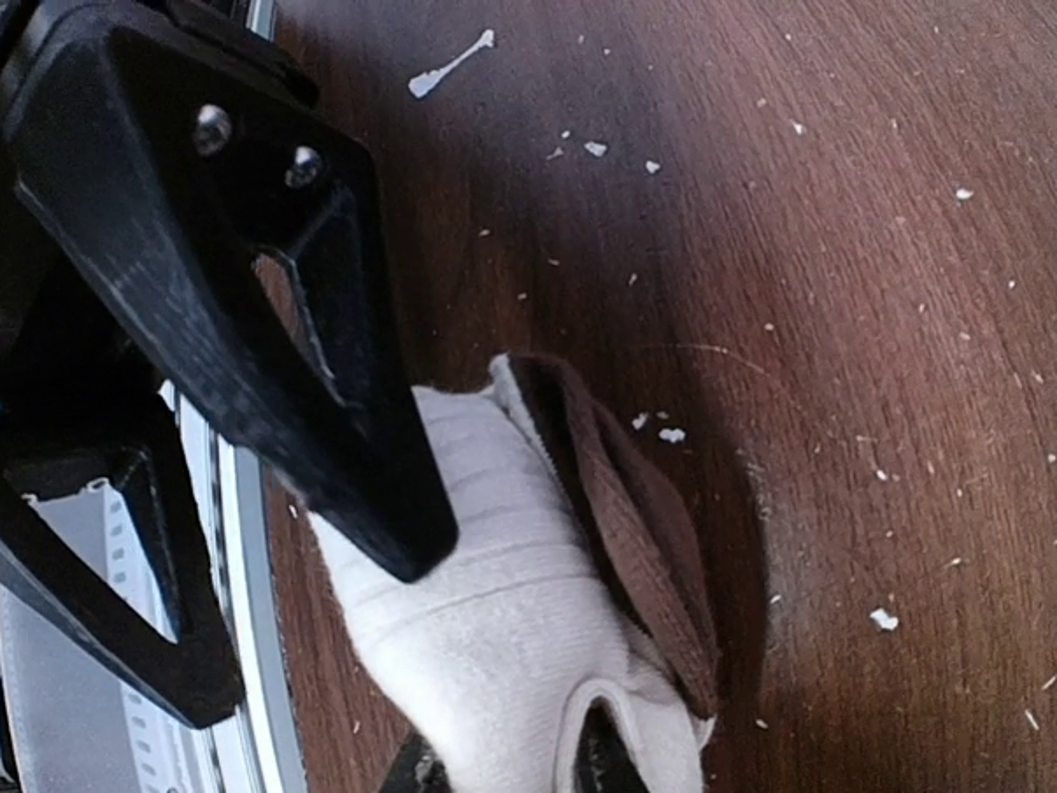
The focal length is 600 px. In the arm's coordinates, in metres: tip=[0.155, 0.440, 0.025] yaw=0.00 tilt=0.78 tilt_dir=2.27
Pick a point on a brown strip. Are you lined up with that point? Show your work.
Brown strip: pixel (637, 544)
Going straight down, the gripper lands at: (561, 708)
Error right in the picture ~ 0.022 m
Error up in the picture ~ 0.034 m
Picture right, in the arm's axes = (cos(yaw), sin(yaw)) = (cos(0.00), sin(0.00)) = (1.000, 0.000)
Picture up, in the arm's axes = (-sin(yaw), cos(yaw)) = (0.000, 1.000)
Move = error right * picture right + error up * picture up = 0.022 * (1.000, 0.000) + 0.034 * (0.000, 1.000) = (0.022, 0.034) m
Goal = tip + move = (0.155, 0.440) + (0.022, 0.034) = (0.177, 0.474) m
Distance to move = sqrt(0.022**2 + 0.034**2) = 0.040 m
Lined up (within 0.02 m)? 0.040 >= 0.02, so no
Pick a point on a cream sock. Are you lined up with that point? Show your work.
Cream sock: pixel (479, 648)
Going straight down, the gripper lands at: (561, 708)
Error right in the picture ~ 0.008 m, after correcting for the viewing angle (in raw pixels, the point is left of the landing spot)
Error up in the picture ~ 0.022 m
Picture right, in the arm's axes = (cos(yaw), sin(yaw)) = (cos(0.00), sin(0.00)) = (1.000, 0.000)
Picture up, in the arm's axes = (-sin(yaw), cos(yaw)) = (0.000, 1.000)
Move = error right * picture right + error up * picture up = 0.008 * (1.000, 0.000) + 0.022 * (0.000, 1.000) = (0.008, 0.022) m
Goal = tip + move = (0.155, 0.440) + (0.008, 0.022) = (0.163, 0.462) m
Distance to move = sqrt(0.008**2 + 0.022**2) = 0.023 m
Lined up (within 0.02 m)? 0.023 >= 0.02, so no
